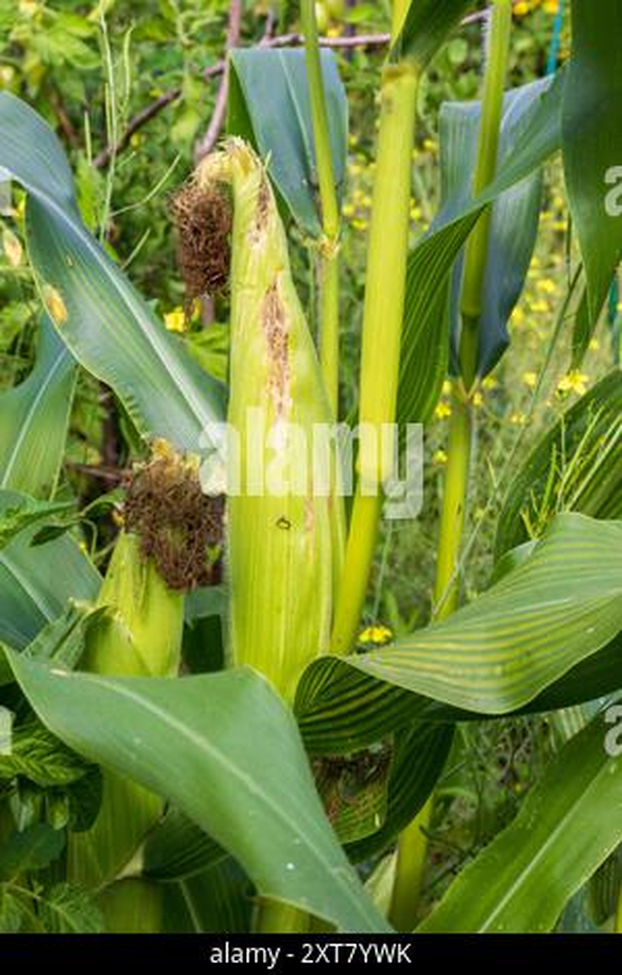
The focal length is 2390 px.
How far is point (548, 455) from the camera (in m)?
1.145
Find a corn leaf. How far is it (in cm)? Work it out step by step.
Position in the image: (453, 239)
Endpoints: (399, 418), (560, 73)
Apparent span = √((560 - 399)² + (418 - 73)²) = 381 px
Real span ≈ 17.5 cm
Depth = focal length × real span / apparent span = 2390 × 17.5 / 381 = 109.8 cm
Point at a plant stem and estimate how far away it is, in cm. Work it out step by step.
Position in the image: (382, 335)
Endpoints: (349, 650), (403, 61)
Apparent span = √((403 - 349)² + (650 - 61)²) = 591 px
Real span ≈ 25.1 cm
Depth = focal length × real span / apparent span = 2390 × 25.1 / 591 = 101.5 cm
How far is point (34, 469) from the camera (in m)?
1.195
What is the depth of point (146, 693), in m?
0.916
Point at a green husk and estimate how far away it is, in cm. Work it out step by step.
Position in the image: (276, 401)
Endpoints: (243, 144), (289, 695)
Apparent span = √((289 - 243)² + (695 - 144)²) = 553 px
Real span ≈ 24.0 cm
Depth = focal length × real span / apparent span = 2390 × 24.0 / 553 = 103.7 cm
